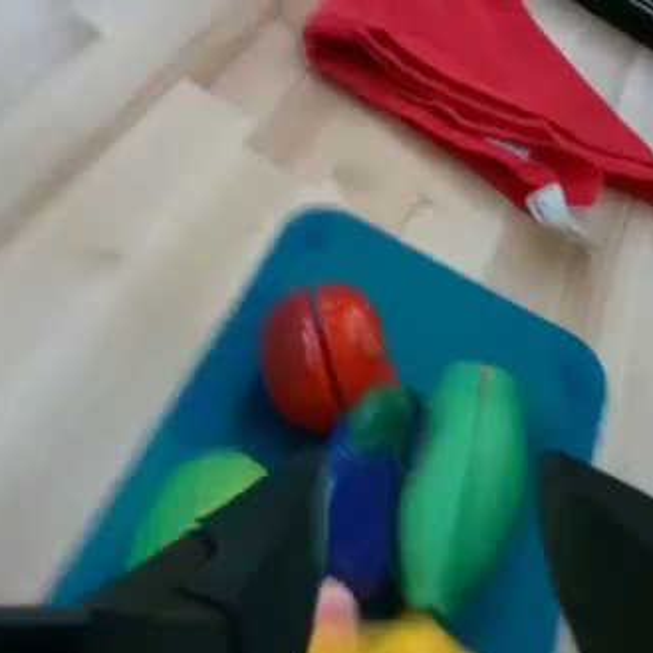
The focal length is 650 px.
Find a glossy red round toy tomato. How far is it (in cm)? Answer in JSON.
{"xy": [326, 364], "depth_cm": 21.9}
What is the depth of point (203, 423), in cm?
22.4
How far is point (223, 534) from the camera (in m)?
0.07
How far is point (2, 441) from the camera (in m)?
0.22
